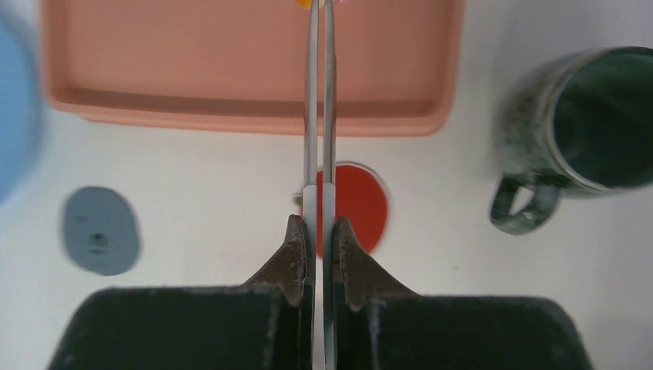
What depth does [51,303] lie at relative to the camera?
33.3 cm

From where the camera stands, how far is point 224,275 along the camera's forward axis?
30.8 centimetres

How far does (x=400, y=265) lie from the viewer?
0.288 meters

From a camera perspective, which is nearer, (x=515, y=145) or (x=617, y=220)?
(x=515, y=145)

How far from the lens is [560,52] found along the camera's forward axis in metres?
0.259

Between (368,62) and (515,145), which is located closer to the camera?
(515,145)

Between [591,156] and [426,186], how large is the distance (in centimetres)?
11.6

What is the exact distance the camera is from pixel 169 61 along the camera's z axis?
0.282m

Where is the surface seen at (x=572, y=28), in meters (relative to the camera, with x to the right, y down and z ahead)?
(0.190, -0.122, 0.257)

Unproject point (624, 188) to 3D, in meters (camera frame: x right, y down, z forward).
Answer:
(0.164, 0.002, 0.182)

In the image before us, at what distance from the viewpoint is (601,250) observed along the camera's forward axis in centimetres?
26.7

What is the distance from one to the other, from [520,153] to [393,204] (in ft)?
0.351

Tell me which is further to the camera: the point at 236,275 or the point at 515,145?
the point at 236,275

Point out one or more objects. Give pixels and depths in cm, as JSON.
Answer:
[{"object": "speckled green mug", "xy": [593, 116], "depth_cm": 23.7}, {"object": "red coaster", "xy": [358, 204], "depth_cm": 28.6}]

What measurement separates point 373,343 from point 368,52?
26.0 cm

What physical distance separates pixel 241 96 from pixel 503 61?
21.6 cm

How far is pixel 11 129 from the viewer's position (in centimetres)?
31.8

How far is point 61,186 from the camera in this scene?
1.056ft
